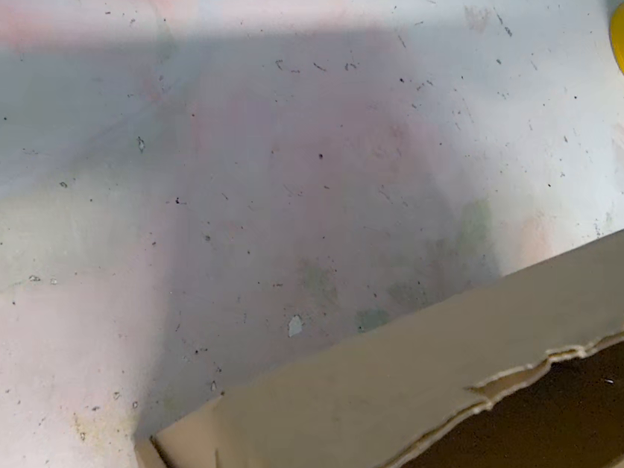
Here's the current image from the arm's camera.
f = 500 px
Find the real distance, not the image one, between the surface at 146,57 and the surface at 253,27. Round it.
approx. 8 centimetres
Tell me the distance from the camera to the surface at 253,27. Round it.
approx. 33 centimetres
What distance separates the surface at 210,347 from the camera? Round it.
approx. 28 centimetres
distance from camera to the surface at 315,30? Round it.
approx. 35 centimetres
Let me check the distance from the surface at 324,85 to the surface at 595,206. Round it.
approx. 28 centimetres
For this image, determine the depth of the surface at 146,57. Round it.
approx. 29 centimetres
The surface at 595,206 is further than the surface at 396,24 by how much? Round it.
approx. 8 centimetres
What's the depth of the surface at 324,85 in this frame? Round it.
approx. 35 centimetres
